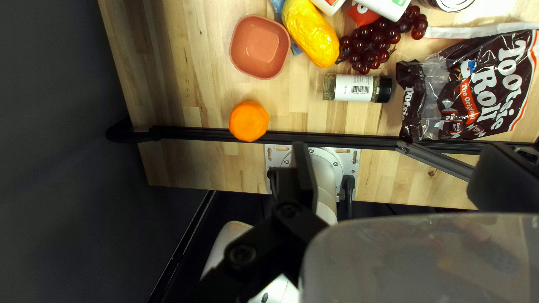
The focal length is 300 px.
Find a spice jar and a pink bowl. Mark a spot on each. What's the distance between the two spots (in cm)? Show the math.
Spice jar: pixel (347, 87), depth ≈ 47.3 cm
Pink bowl: pixel (261, 38), depth ≈ 48.9 cm
Offset in the image plane ≈ 16.1 cm
Depth offset = 48.9 - 47.3 = 1.6 cm
Total distance = √(offset in the image plane² + depth offset²) = √(16.1² + 1.6²) = 16.2 cm
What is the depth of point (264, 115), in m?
0.533
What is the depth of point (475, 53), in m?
0.427
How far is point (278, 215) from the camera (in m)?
0.100
